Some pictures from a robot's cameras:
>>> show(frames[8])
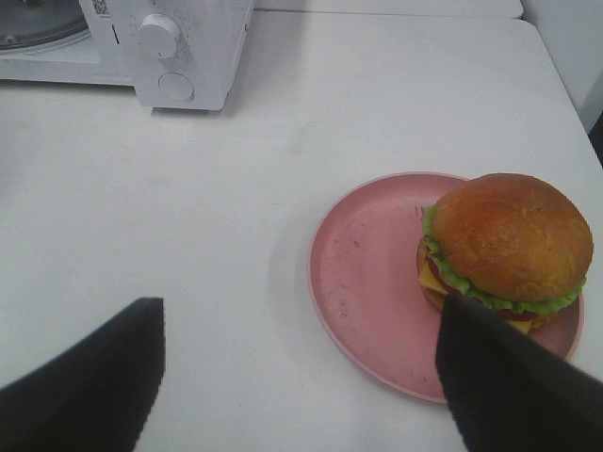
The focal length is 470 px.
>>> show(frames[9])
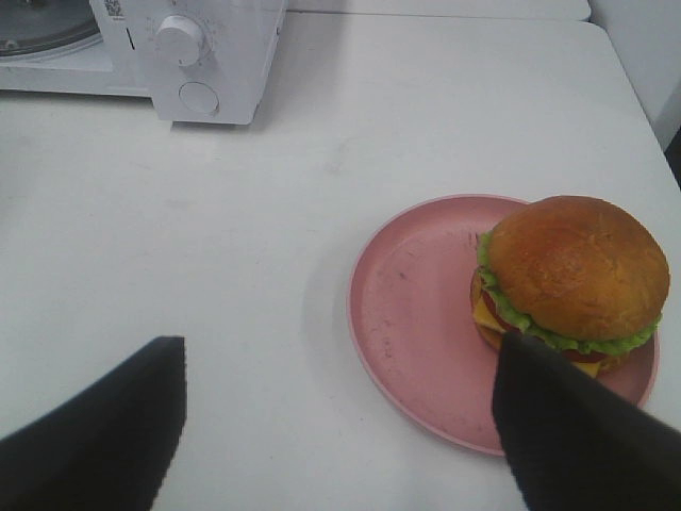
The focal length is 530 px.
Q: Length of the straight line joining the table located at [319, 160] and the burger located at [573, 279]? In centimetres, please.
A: Around 28cm, point to point.
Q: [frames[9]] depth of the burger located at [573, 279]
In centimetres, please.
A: It's 30cm away.
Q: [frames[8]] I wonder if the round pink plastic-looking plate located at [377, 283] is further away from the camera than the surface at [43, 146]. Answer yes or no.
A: No.
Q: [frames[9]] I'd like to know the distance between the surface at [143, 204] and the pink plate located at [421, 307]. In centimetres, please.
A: They're about 26cm apart.
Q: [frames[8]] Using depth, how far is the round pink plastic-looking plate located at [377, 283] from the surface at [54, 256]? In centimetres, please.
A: My estimate is 28cm.
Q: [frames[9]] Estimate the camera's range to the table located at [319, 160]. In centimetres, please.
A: 51cm or so.
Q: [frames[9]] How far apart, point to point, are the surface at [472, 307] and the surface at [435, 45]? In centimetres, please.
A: Somewhere around 39cm.
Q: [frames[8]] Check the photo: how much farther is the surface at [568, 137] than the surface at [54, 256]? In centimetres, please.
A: Around 9cm, I think.
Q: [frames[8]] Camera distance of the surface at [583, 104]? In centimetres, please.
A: Somewhere near 54cm.
